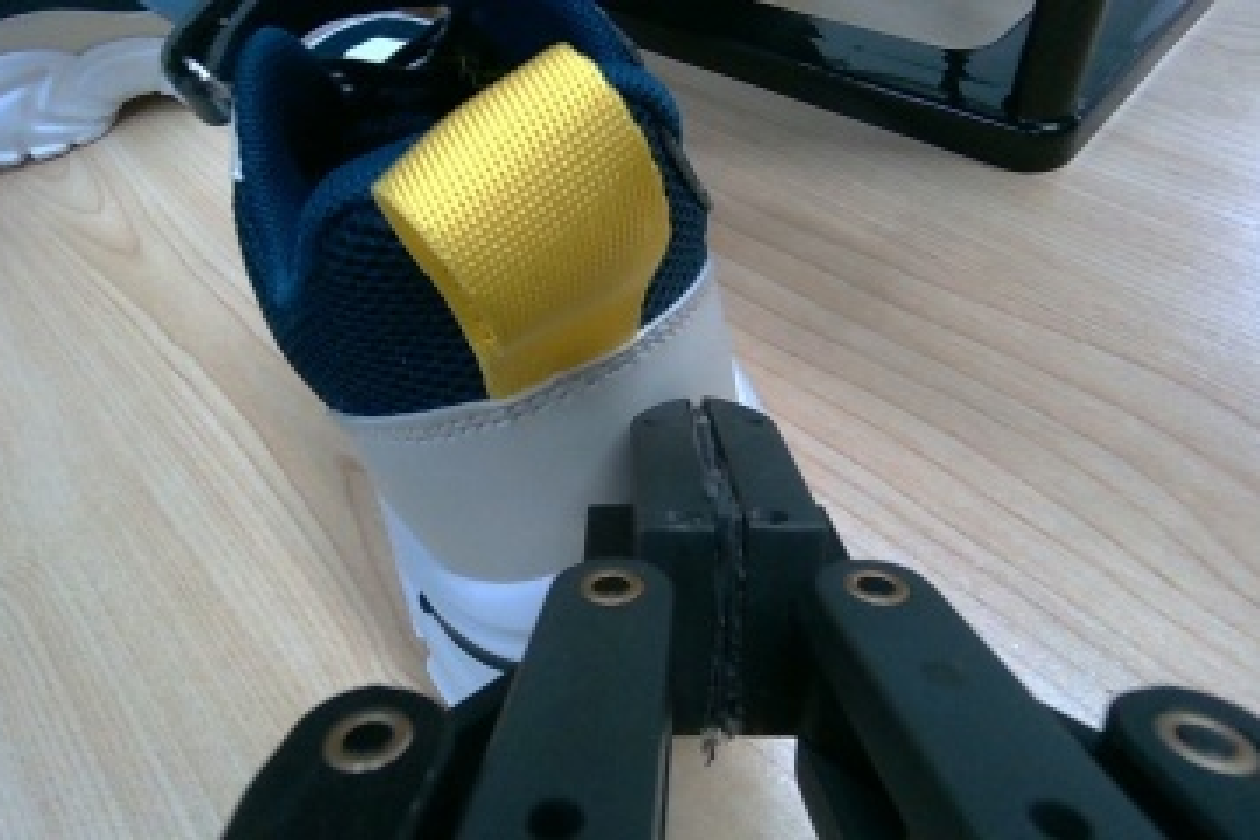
the yellow tag at pixel [523, 201] aperture needed: 2.7 cm.
the yellow tag at pixel [523, 201] observed depth: 7.8 cm.
